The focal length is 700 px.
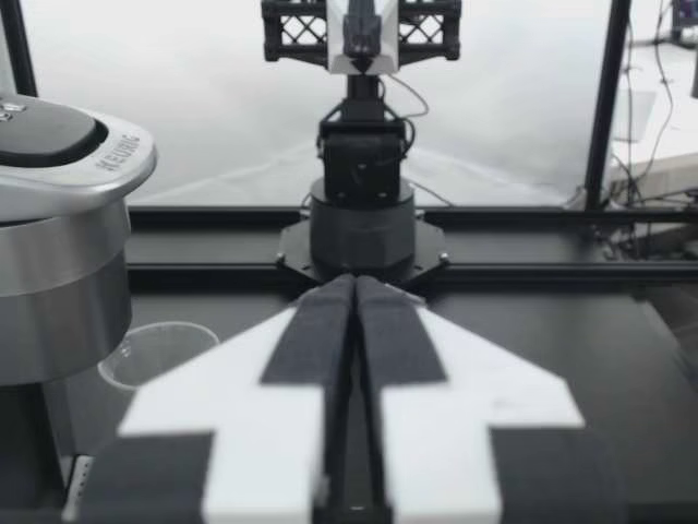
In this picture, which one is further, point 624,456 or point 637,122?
point 637,122

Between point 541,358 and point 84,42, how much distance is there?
714 millimetres

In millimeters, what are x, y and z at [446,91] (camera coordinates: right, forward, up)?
(105, 962, 231)

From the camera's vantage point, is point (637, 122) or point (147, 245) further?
point (637, 122)

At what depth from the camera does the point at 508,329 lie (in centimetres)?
68.9

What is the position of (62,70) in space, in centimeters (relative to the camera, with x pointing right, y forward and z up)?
(-41.6, 93.8, 25.4)

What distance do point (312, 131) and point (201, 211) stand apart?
19.7 centimetres

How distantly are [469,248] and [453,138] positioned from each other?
0.717ft

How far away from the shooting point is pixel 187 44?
92.3 cm

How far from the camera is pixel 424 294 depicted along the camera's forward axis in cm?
74.7

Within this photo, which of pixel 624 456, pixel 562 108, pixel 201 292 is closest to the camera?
pixel 624 456

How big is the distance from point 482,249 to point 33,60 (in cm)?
64.7

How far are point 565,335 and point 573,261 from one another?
0.156 m

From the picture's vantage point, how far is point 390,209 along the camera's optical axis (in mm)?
736

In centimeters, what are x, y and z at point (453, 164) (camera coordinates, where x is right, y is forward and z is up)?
(11.9, 101.1, 13.6)

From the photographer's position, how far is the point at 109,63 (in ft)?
3.065

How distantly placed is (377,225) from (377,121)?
115 millimetres

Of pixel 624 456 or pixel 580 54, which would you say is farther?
pixel 580 54

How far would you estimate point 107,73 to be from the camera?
940 millimetres

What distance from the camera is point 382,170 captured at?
2.332ft

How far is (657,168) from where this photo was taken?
3.322ft

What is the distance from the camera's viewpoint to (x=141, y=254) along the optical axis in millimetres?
817

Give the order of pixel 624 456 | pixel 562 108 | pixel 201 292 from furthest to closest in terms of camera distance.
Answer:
1. pixel 562 108
2. pixel 201 292
3. pixel 624 456
